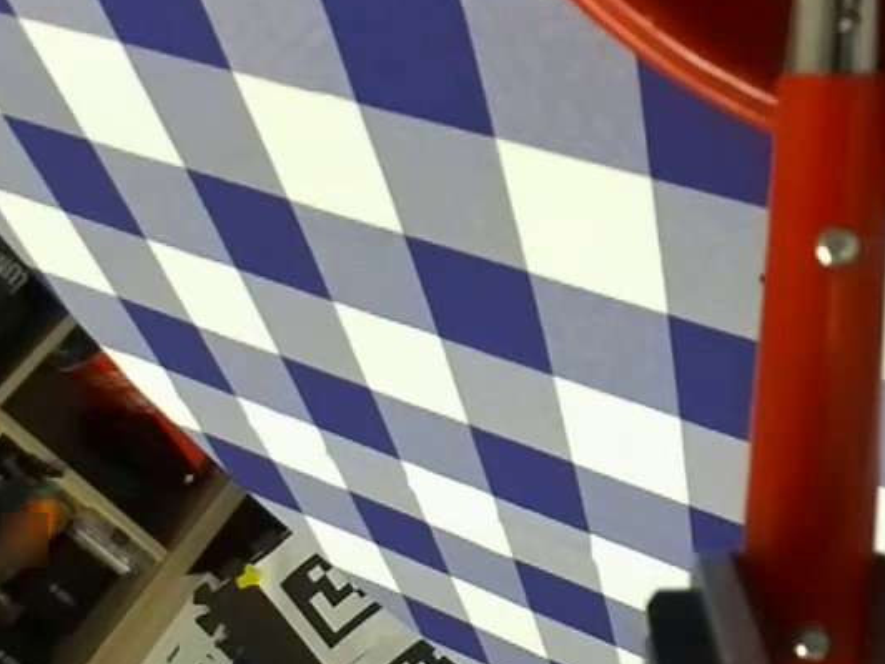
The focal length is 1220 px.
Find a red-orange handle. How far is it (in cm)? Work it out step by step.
Position in the image: (834, 127)
Edges: (754, 401), (879, 408)
Size in pixels = √((879 − 754)² + (408 − 401)²) = 125 px
True size ≈ 1.6 cm
Depth = focal length × true size ÷ size in pixels = 1220 × 1.6 ÷ 125 = 15.6 cm
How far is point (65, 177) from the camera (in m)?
0.416
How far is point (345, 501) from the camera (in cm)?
52.8
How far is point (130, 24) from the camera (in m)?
0.325
